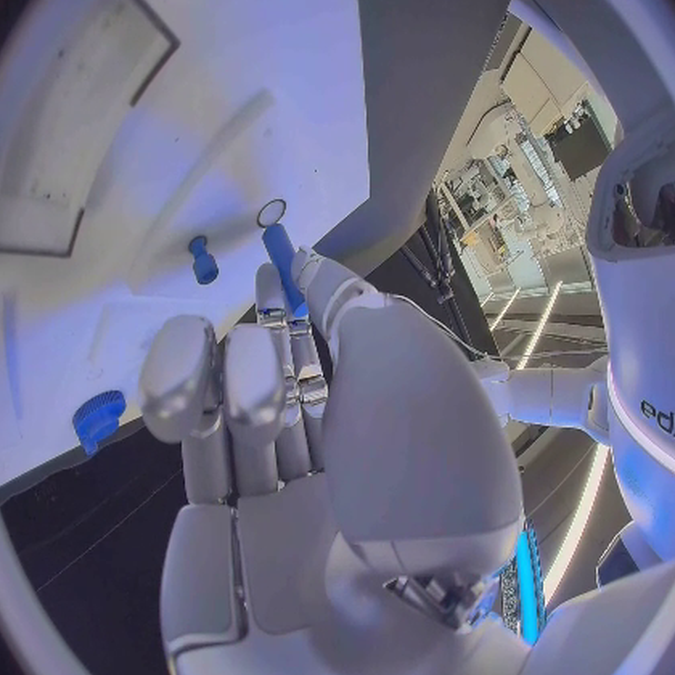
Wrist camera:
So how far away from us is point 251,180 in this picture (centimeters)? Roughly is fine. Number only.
11

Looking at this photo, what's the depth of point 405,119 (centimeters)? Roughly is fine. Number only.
14

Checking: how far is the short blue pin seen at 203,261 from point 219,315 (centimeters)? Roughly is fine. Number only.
12

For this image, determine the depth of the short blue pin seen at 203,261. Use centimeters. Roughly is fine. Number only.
10

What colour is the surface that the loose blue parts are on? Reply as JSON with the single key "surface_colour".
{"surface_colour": "white"}

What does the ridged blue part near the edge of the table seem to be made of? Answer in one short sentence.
It seems to be made of plastic.

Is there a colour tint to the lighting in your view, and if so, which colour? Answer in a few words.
Yes, a bluish-purple tint.

